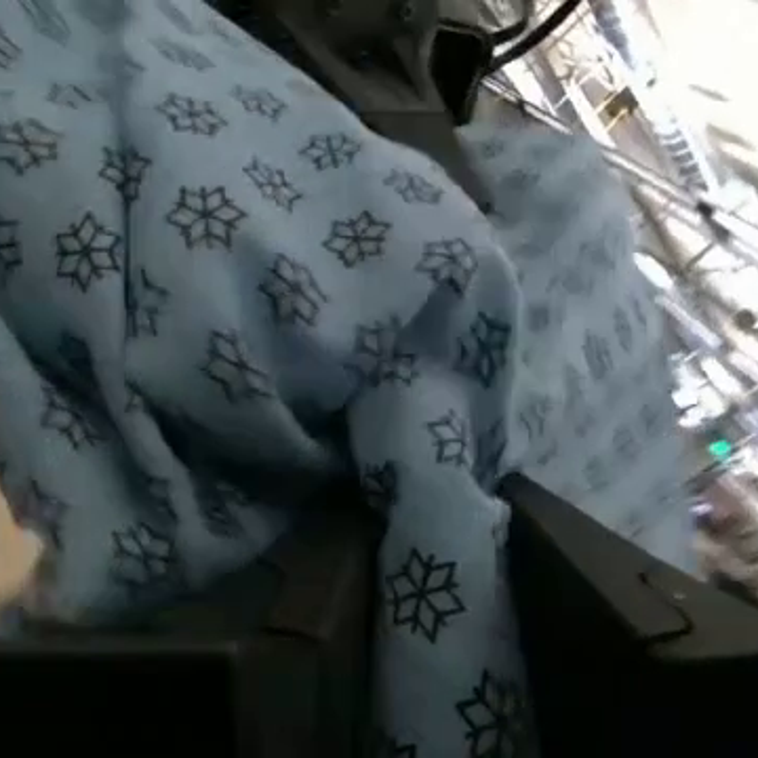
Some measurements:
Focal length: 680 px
To reach the cloth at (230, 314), the hand has to go left.
From the wrist cam's viewpoint, getting the tool on the cloth means going up.
The camera is separated from the cloth by 89 mm.
